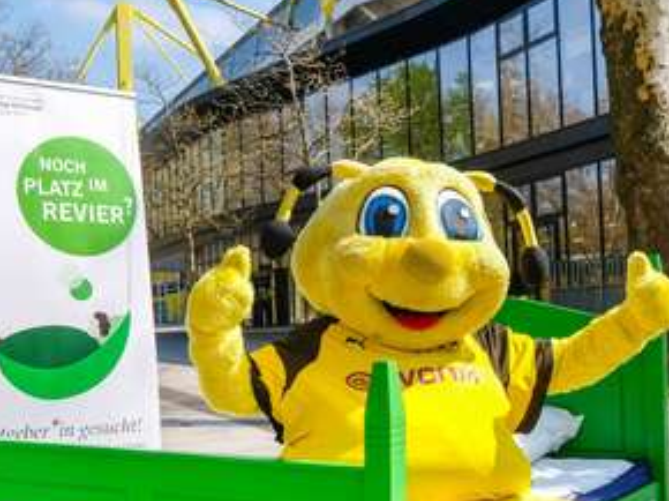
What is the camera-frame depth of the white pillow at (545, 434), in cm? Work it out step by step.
Opposite edges: (526, 457), (583, 415)
Actual span parallel to the image plane ≈ 32.6 cm
Apparent span = sqrt((583 - 526)^2 + (457 - 415)^2) = 71 px
Focal length ≈ 1060 px
Depth = focal length * actual span / apparent span = 1060 * 32.6 / 71 = 486.7 cm
